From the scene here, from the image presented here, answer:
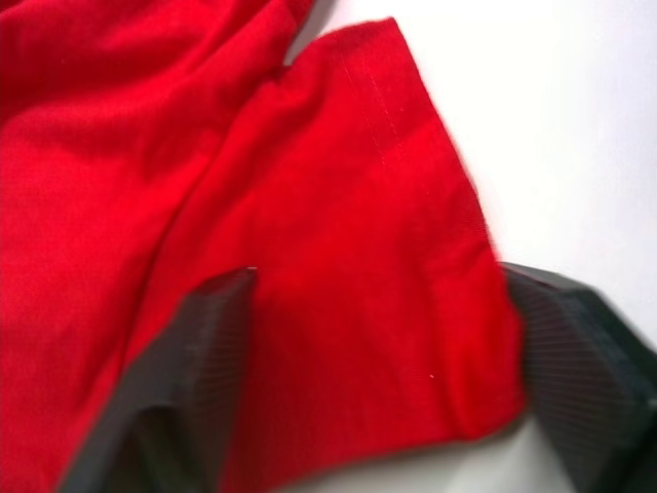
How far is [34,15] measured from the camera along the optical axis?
12.0cm

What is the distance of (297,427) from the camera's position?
8.9cm

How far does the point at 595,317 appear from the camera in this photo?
0.220 feet

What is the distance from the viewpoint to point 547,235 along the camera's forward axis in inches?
3.77

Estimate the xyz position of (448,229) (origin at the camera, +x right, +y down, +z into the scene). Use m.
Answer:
(0.028, -0.004, 0.094)

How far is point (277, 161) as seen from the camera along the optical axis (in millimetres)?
108

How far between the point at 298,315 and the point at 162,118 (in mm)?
67

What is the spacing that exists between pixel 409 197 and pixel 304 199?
27mm

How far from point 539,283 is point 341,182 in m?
0.05

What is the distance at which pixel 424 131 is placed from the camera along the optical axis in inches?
4.04

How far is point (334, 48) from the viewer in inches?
4.42

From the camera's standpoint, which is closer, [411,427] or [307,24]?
[411,427]

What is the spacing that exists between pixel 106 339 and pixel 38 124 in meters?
0.07

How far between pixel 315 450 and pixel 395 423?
0.02 metres

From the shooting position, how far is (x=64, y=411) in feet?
0.29

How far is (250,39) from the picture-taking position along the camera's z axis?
0.11 m

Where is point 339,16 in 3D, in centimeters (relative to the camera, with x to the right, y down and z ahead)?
(0.3, -7.1, 12.5)

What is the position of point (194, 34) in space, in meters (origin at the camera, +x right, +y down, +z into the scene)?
(-0.040, -0.063, 0.119)

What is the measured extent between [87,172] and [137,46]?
40 millimetres
